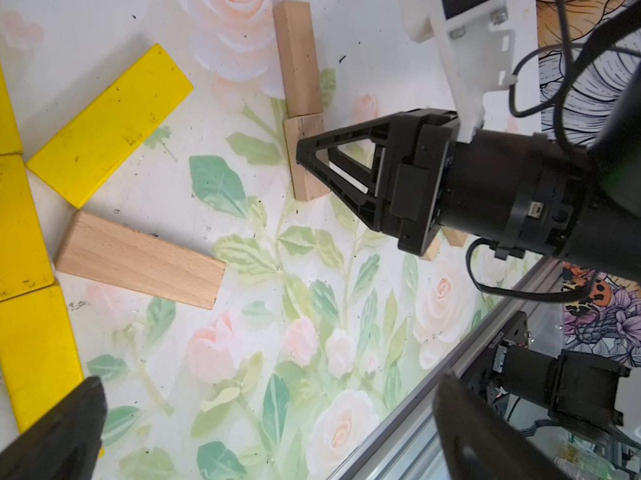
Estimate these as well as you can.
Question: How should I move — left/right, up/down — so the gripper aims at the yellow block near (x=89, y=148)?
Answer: That's 91 millimeters to the left and 37 millimeters up.

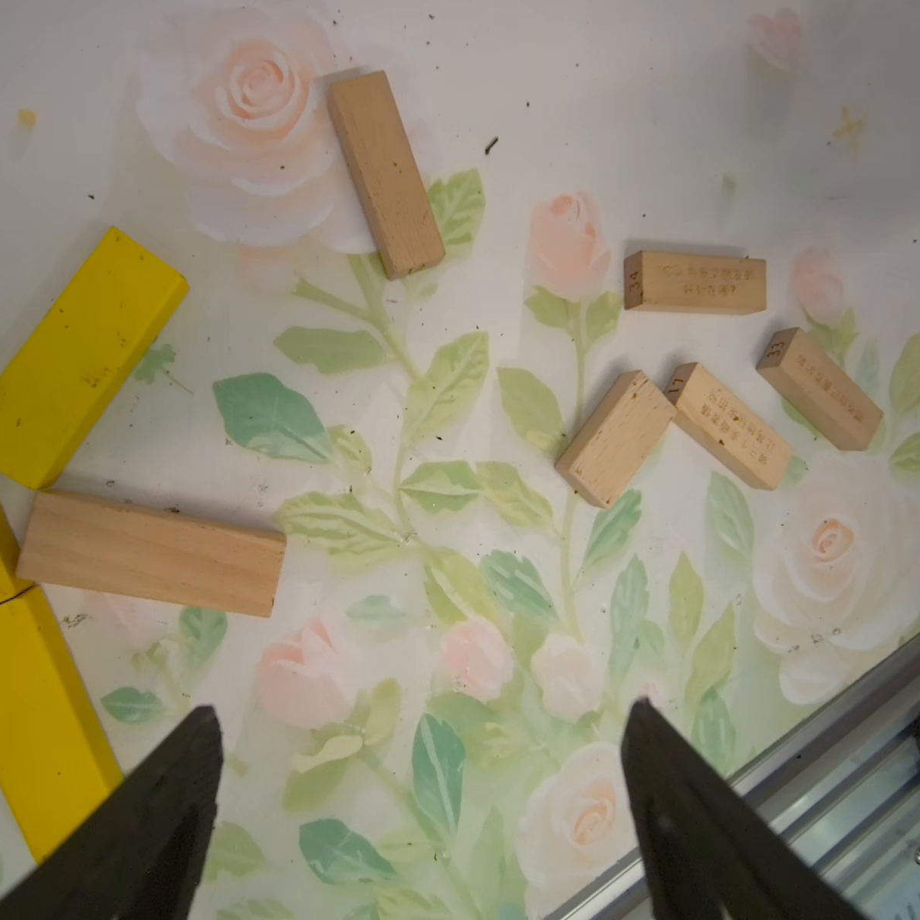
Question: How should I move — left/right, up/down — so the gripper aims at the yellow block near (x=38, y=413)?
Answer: That's 138 millimeters to the left and 15 millimeters up.

